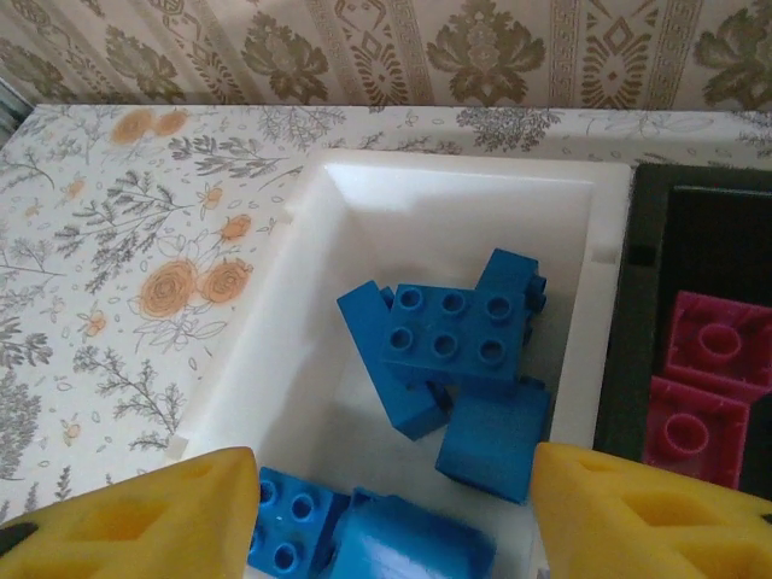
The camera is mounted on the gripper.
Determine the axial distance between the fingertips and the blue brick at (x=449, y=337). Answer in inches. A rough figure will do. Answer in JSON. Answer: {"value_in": 3}
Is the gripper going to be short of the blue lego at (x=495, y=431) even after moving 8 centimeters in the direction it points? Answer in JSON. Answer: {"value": false}
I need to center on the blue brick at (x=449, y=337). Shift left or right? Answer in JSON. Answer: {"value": "right"}
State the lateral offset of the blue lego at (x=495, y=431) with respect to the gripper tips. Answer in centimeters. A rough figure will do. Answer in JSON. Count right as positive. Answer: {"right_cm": 4}
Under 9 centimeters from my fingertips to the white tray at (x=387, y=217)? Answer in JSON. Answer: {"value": false}
